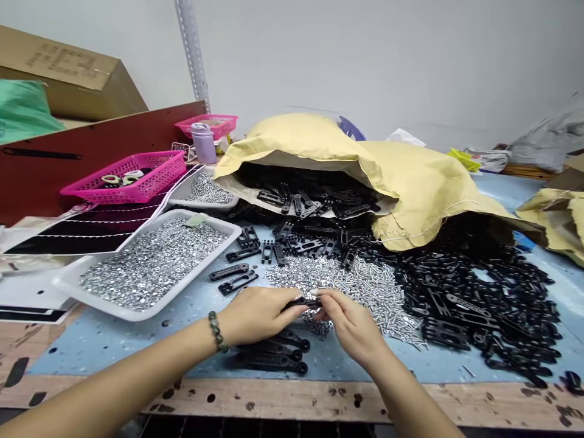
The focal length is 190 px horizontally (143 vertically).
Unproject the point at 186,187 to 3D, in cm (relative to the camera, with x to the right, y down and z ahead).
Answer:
(-31.5, -12.3, 57.6)

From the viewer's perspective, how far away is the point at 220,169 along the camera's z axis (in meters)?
0.40

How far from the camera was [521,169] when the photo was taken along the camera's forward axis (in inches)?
60.20

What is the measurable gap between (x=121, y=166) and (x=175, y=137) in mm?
344

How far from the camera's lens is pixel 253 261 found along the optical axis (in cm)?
41.8

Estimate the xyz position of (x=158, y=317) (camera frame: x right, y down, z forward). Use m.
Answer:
(-0.211, 0.208, 0.305)

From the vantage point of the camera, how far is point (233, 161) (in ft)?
1.40

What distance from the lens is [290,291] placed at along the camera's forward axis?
0.27 meters

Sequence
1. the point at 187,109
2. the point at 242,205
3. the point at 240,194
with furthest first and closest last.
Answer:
the point at 187,109 > the point at 242,205 > the point at 240,194

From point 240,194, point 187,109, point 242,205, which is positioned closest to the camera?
point 240,194

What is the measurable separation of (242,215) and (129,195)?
24.6 centimetres

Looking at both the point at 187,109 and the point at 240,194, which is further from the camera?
the point at 187,109

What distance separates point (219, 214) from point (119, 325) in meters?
0.31

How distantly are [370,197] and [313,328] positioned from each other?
0.44 meters

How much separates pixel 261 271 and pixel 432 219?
1.400 feet

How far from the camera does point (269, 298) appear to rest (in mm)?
248

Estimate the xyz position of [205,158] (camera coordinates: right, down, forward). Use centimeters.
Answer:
(-33.4, -31.0, 75.0)

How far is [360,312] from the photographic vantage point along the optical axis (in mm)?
247

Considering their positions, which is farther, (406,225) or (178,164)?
(178,164)

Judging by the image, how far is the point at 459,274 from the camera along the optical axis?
1.390 ft

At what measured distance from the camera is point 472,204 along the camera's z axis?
36.6cm

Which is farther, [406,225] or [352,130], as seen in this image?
[352,130]

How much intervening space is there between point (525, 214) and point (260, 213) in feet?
3.42
